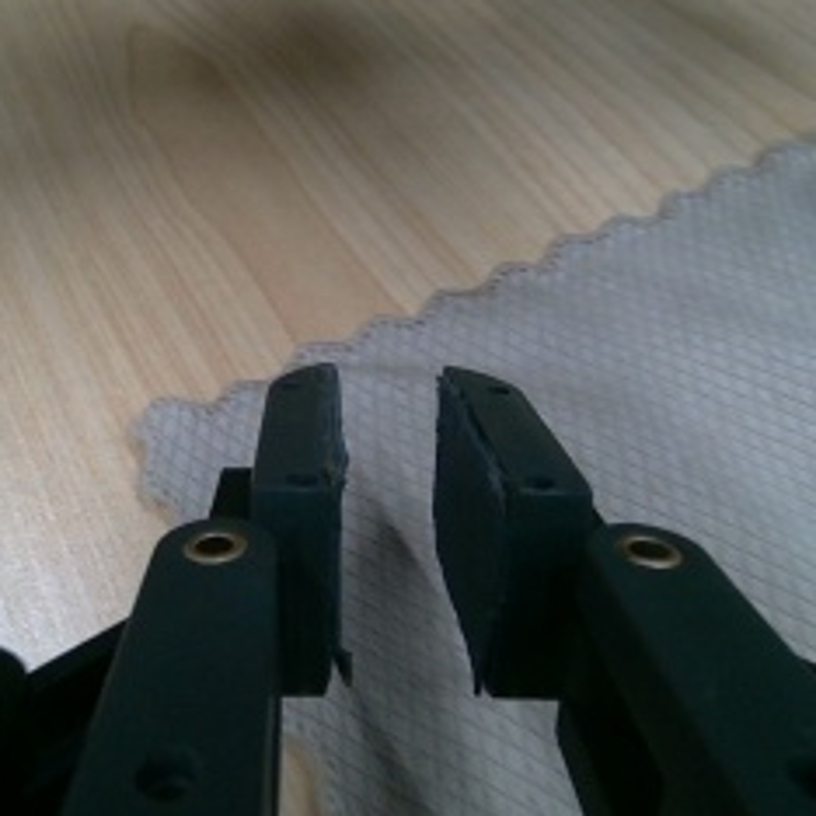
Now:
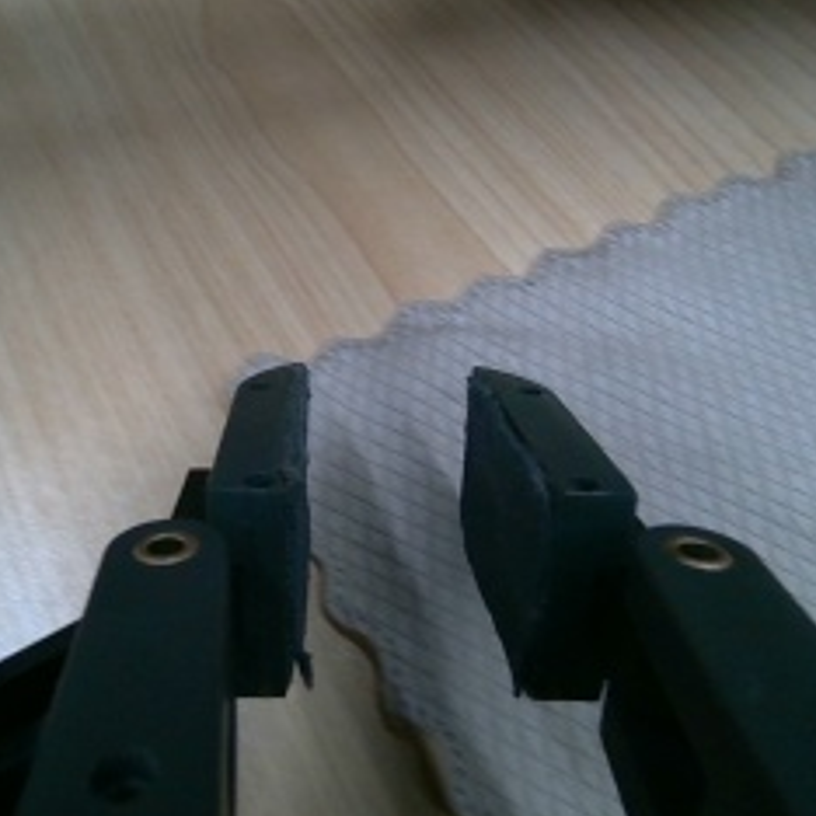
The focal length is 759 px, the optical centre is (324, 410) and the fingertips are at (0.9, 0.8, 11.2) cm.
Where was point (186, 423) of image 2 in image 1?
[95, 462]
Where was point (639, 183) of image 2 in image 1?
[531, 224]
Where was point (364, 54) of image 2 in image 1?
[279, 108]
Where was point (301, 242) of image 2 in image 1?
[210, 288]
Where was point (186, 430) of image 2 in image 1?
[95, 469]
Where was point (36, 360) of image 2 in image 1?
out of view
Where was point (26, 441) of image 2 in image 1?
out of view
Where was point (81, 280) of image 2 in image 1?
[4, 329]
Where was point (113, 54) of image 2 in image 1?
[43, 111]
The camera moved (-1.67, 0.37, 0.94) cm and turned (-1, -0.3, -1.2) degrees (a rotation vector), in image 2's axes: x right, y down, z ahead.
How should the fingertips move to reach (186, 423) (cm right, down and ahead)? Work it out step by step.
Same point in image 1: (95, 462)
Lens distortion: small
Without the rotation = (95, 462) rotated by (1, 0.3, 1.2) degrees = (99, 444)
Parallax in x = 99 - 186 = -87 px
Pixels from centre = 99 - 324 = -225 px
Depth = (focal length * move right - pixels from centre * move ahead) / parallax = (759 * (-1.67) - (-225) * 0.94) / (-87) = (-1267.53 - (-211.5)) / (-87) = -1056.03 / (-87) = 12.1 cm
Right of the camera = (x - centre x) * depth / focal length = (186 - 324) * 12.1 / 759 = -2.2 cm
Down from the camera = (y - centre y) * depth / focal length = (423 - 410) * 12.1 / 759 = 0.2 cm
From the fingertips = (right, down, depth) - fingertips = (-2.2, 0.2, 12.1) - (0.9, 0.8, 11.2) = (-3.1, -0.6, 0.9) cm
Between the fingers? maybe
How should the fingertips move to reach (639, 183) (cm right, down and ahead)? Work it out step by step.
Same point in image 1: (531, 224)
Lens distortion: small
Without the rotation = (531, 224) rotated by (1, 0.3, 1.2) degrees = (540, 214)
Parallax in x = 540 - 639 = -99 px
Pixels from centre = 540 - 324 = 216 px
Depth = (focal length * move right - pixels from centre * move ahead) / parallax = (759 * (-1.67) - 216 * 0.94) / (-99) = (-1267.53 - 203.04) / (-99) = -1470.57 / (-99) = 14.9 cm
Right of the camera = (x - centre x) * depth / focal length = (639 - 324) * 14.9 / 759 = 6.2 cm
Down from the camera = (y - centre y) * depth / focal length = (183 - 410) * 14.9 / 759 = -4.5 cm
From the fingertips = (right, down, depth) - fingertips = (6.2, -4.5, 14.9) - (0.9, 0.8, 11.2) = (5.3, -5.3, 3.7) cm
Between the fingers? no
